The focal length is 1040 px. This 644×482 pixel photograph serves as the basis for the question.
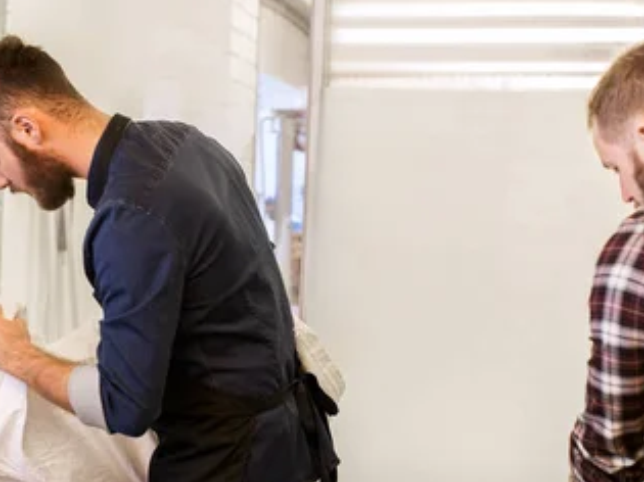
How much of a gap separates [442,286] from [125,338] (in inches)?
43.0

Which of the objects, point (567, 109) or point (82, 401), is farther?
point (567, 109)

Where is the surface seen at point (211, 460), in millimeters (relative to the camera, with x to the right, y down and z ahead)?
(-169, 336, 1575)

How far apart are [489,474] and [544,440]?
0.49 ft

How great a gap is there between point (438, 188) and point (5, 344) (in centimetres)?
112

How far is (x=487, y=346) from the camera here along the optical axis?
2.37 meters

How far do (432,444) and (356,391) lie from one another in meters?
0.21

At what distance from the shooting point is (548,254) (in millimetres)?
2350

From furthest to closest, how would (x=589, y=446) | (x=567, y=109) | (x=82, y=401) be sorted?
(x=567, y=109) > (x=82, y=401) > (x=589, y=446)

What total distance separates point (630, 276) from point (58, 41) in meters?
1.80

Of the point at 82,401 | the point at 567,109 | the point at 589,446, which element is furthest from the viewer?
the point at 567,109

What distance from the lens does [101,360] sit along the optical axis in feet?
4.84

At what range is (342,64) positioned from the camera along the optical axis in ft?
7.98

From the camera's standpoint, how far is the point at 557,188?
235cm

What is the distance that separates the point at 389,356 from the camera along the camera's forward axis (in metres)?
2.41

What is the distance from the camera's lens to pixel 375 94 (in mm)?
2407

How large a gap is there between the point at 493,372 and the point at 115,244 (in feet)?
3.84

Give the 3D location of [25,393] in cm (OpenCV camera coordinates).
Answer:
(-46, 24, 160)

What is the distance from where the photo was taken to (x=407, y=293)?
2401 millimetres

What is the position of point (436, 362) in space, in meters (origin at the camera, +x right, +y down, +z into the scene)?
(0.26, 0.28, 2.39)

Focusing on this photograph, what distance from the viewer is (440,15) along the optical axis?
2395 millimetres

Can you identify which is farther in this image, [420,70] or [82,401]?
[420,70]
